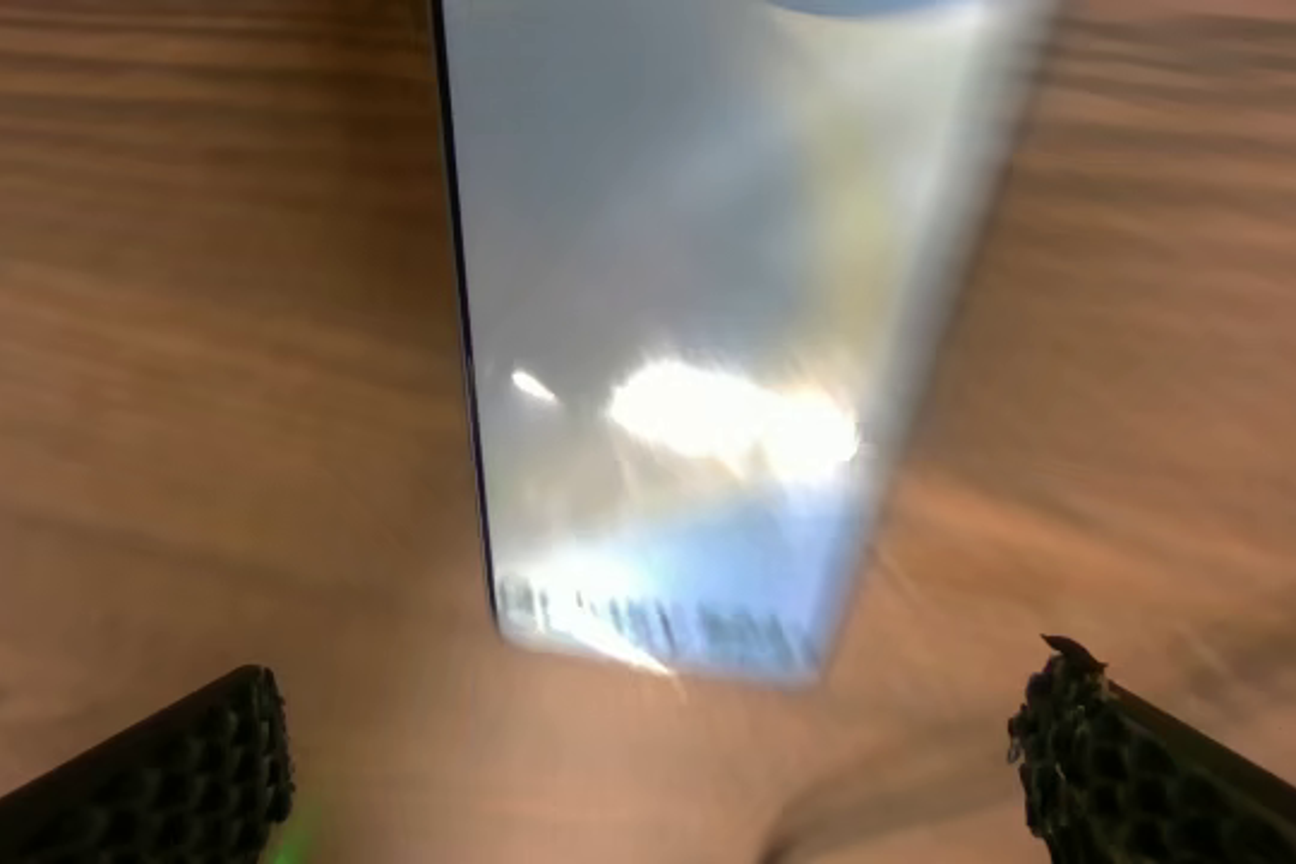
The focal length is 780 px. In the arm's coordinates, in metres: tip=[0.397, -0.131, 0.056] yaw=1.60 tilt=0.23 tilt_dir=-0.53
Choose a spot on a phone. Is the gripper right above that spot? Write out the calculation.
Phone: pixel (728, 154)
Going straight down, the gripper lands at: (669, 408)
Error right in the picture ≈ 0.007 m
Error up in the picture ≈ 0.047 m
Picture right, in the arm's axes = (cos(yaw), sin(yaw)) = (cos(1.60), sin(1.60)) = (-0.029, 1.000)
Picture up, in the arm's axes = (-sin(yaw), cos(yaw)) = (-1.000, -0.029)
Move = error right × picture right + error up × picture up = 0.007 × (-0.029, 1.000) + 0.047 × (-1.000, -0.029) = (-0.047, 0.006) m
Goal = tip + move = (0.397, -0.131) + (-0.047, 0.006) = (0.350, -0.125) m
Distance to move = √((-0.047)² + 0.006²) = 0.047 m
Lined up (within 0.02 m)? 0.047 ≥ 0.02, so no
